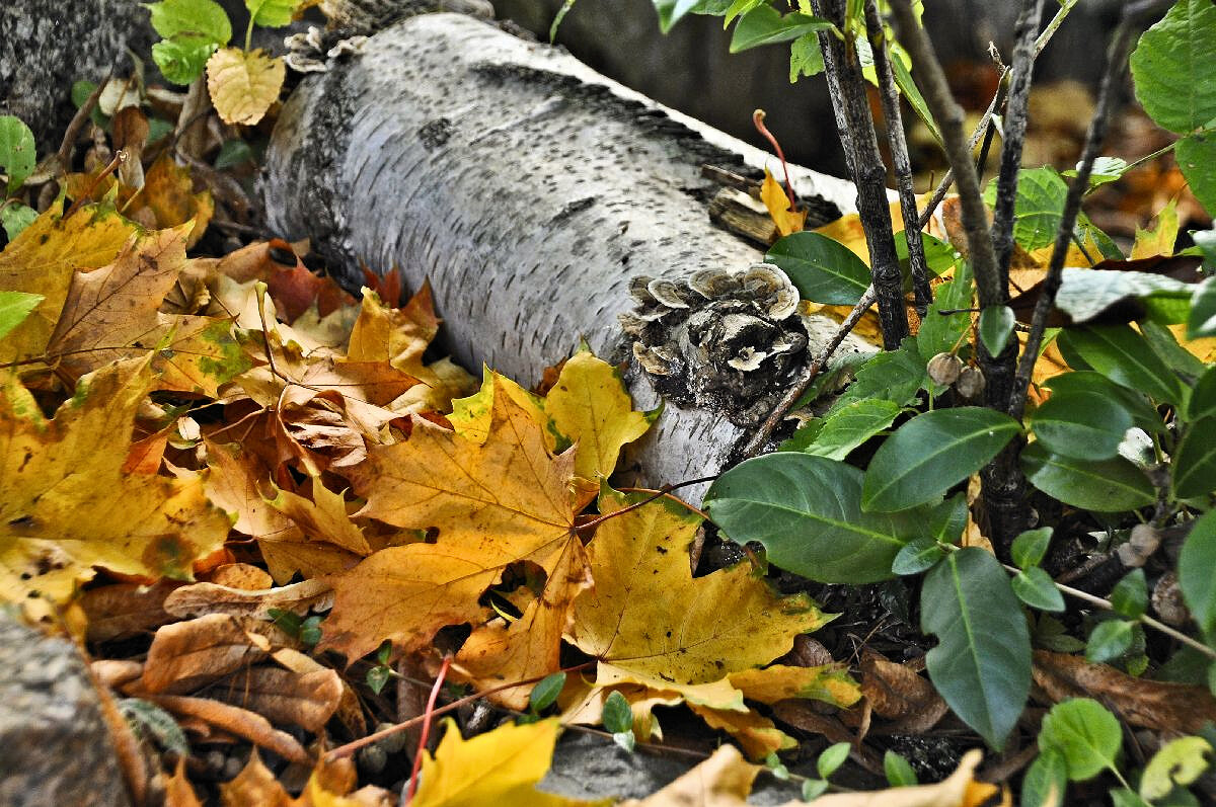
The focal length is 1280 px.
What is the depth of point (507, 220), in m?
0.891
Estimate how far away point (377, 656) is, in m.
0.629
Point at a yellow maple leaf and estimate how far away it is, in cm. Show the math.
Position in the image: (468, 526)
Opposite edges: (324, 647), (541, 437)
Apparent size = √((541 - 324)² + (647 - 437)²) = 302 px
Actual size ≈ 14.9 cm
Depth = focal length · actual size / apparent size = 1280 · 14.9 / 302 = 63.2 cm
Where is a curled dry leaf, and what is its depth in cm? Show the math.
Position in the image: (249, 599)
Opposite edges: (164, 602), (332, 596)
Apparent size = √((332 - 164)² + (602 - 596)²) = 168 px
Actual size ≈ 8.2 cm
Depth = focal length · actual size / apparent size = 1280 · 8.2 / 168 = 62.5 cm
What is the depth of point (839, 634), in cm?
64.4
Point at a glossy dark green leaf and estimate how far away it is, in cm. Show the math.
Position in the image: (808, 516)
Opposite edges: (717, 480), (895, 553)
Apparent size = √((895 - 717)² + (553 - 480)²) = 192 px
Actual size ≈ 9.0 cm
Depth = focal length · actual size / apparent size = 1280 · 9.0 / 192 = 60.0 cm
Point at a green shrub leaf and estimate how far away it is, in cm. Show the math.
Position in the image: (977, 642)
Opposite edges: (960, 550), (998, 746)
Apparent size = √((998 - 960)² + (746 - 550)²) = 200 px
Actual size ≈ 8.7 cm
Depth = focal length · actual size / apparent size = 1280 · 8.7 / 200 = 55.7 cm
